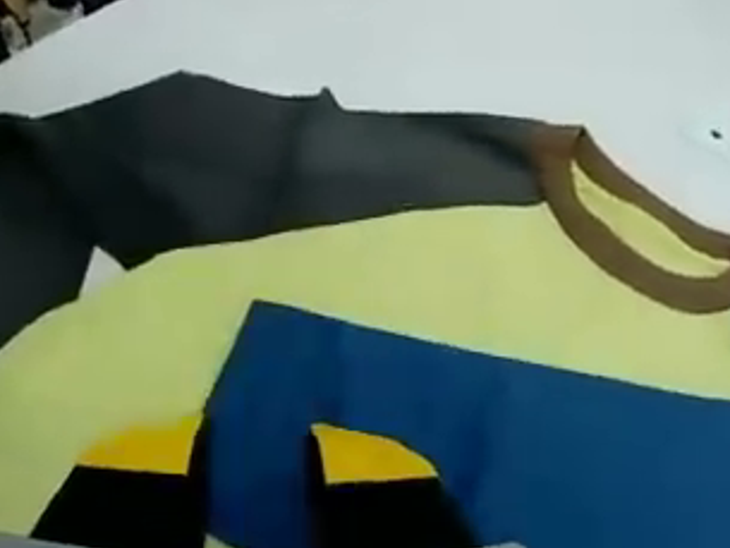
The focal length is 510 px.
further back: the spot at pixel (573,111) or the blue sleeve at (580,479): spot at pixel (573,111)
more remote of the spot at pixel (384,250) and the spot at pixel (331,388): spot at pixel (384,250)
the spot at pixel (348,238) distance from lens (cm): 21.7
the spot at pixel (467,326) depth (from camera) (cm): 19.4
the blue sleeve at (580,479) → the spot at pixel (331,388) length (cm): 9.6
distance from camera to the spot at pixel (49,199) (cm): 21.3
